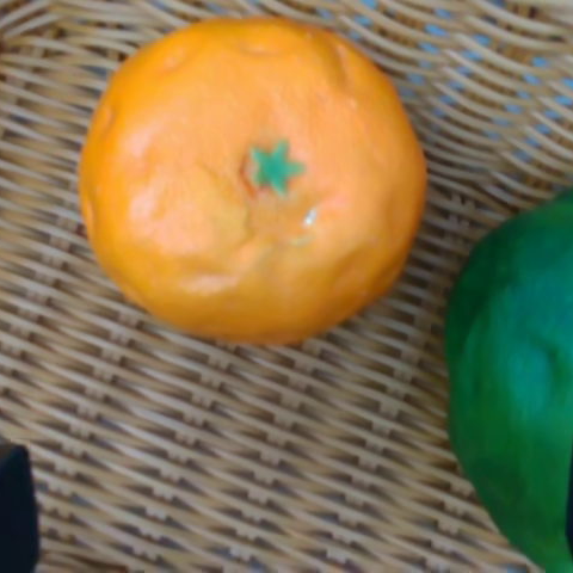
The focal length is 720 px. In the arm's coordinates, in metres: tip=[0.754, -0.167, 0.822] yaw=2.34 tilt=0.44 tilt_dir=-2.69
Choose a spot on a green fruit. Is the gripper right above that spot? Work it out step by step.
Green fruit: pixel (553, 382)
Where the gripper would land: (255, 414)
Gap right in the image: about 0.052 m
Gap up in the image: about 0.012 m
Image right, in the arm's axes = (cos(yaw), sin(yaw)) = (cos(2.34), sin(2.34)) = (-0.696, 0.718)
Image up, in the arm's axes = (-sin(yaw), cos(yaw)) = (-0.718, -0.696)
Move = gap right * image right + gap up * image up = 0.052 * (-0.696, 0.718) + 0.012 * (-0.718, -0.696) = (-0.045, 0.029) m
Target = tip + move = (0.754, -0.167) + (-0.045, 0.029) = (0.709, -0.138) m
Length of the move = sqrt((-0.045)^2 + 0.029^2) = 0.054 m
Lined up (within 0.02 m)? 0.054 >= 0.02, so no
